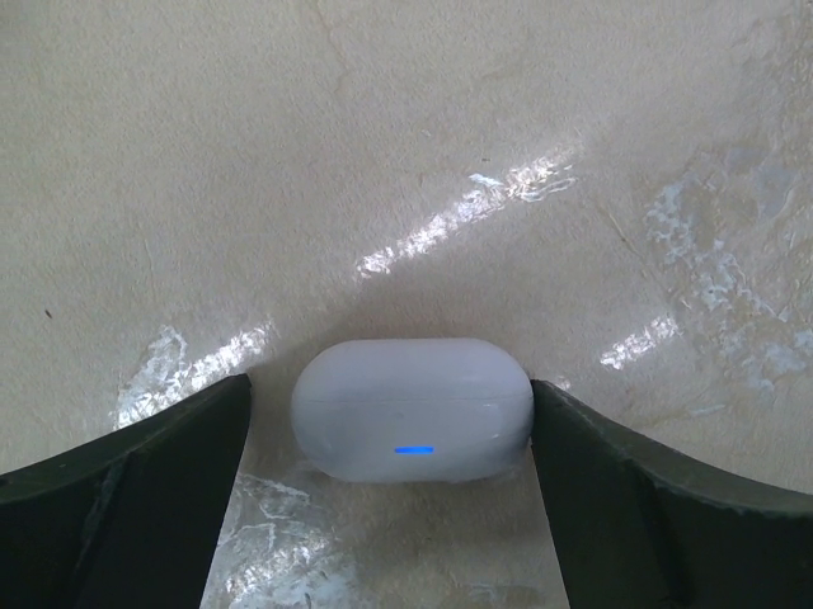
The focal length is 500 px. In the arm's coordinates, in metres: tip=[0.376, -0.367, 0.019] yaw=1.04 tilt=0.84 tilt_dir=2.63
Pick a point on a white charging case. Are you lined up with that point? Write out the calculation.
White charging case: pixel (427, 409)
Spot straight below the gripper: (387, 390)
Gap right in the image ≈ 0.011 m
Gap up in the image ≈ -0.001 m
Image right, in the arm's axes = (cos(yaw), sin(yaw)) = (cos(1.04), sin(1.04)) = (0.506, 0.862)
Image up, in the arm's axes = (-sin(yaw), cos(yaw)) = (-0.862, 0.506)
Move = gap right × image right + gap up × image up = 0.011 × (0.506, 0.862) + (-0.001) × (-0.862, 0.506) = (0.006, 0.009) m
Goal = tip + move = (0.376, -0.367) + (0.006, 0.009) = (0.382, -0.358) m
Length of the move = √(0.006² + 0.009²) = 0.011 m
Lined up (within 0.02 m)? 0.011 < 0.02, so yes
